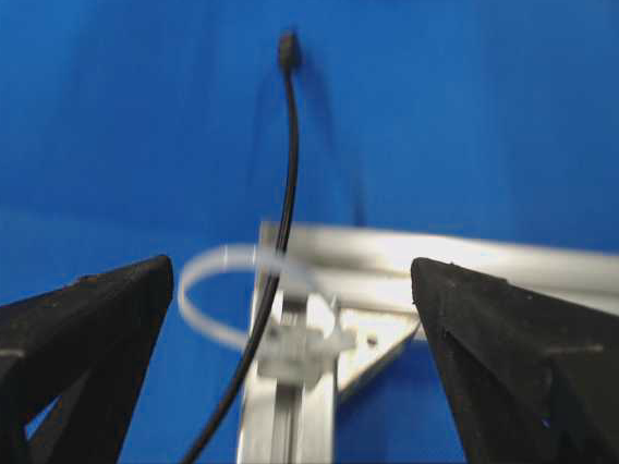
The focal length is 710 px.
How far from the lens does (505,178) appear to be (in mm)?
309

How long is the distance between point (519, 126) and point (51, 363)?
0.28 m

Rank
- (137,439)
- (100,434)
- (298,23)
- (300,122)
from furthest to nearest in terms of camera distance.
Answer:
(298,23), (300,122), (137,439), (100,434)

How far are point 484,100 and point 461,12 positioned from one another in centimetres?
6.4

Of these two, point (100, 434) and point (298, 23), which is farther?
point (298, 23)

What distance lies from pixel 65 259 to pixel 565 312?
20.7 centimetres

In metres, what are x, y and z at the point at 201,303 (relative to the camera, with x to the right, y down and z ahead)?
(-0.040, 0.026, 0.258)

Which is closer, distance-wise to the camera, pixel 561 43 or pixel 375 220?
pixel 375 220

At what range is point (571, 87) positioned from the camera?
347 millimetres

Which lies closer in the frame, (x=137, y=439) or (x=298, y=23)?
(x=137, y=439)

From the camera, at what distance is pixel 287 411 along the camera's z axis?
0.21 meters

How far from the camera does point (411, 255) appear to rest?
24.5 cm

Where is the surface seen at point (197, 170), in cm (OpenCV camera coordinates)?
(-4.6, -2.6, 29.3)

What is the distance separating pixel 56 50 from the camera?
1.062 ft

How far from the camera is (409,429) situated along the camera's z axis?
24.0 cm

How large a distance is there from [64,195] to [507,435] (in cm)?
21.3

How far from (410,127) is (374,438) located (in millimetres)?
144

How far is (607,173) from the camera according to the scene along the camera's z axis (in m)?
0.32

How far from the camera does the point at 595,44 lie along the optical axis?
36.9cm

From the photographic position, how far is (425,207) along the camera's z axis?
29.5 centimetres

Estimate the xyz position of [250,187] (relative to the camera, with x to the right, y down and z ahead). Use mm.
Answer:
(-24, -18, 291)

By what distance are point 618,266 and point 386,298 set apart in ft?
0.27

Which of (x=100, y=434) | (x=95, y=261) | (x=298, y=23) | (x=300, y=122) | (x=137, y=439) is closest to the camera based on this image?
(x=100, y=434)
